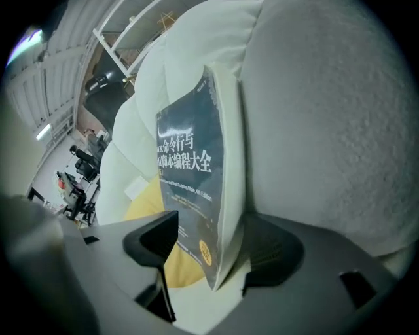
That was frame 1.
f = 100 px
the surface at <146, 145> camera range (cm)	32.3
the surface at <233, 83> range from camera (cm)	7.2
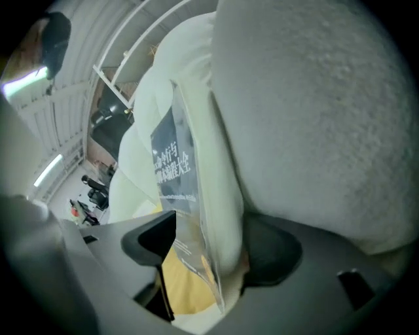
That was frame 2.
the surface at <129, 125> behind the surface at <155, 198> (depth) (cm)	64.9
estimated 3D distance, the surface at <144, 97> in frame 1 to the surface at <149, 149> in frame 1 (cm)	18.1
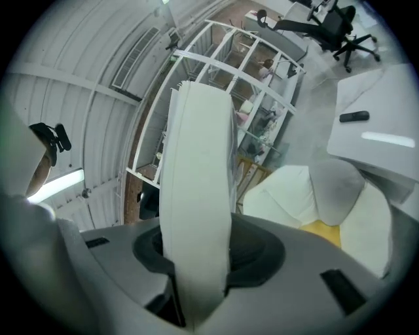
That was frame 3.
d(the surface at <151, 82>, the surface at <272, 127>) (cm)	243.2
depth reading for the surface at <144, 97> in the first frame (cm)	24.2
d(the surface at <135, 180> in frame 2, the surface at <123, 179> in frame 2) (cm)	8.0
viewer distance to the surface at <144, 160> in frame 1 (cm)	34.1
